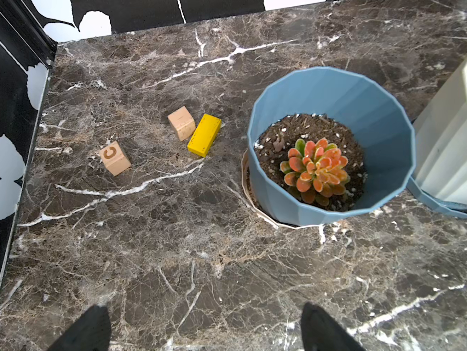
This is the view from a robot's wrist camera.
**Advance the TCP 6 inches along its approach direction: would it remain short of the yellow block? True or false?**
true

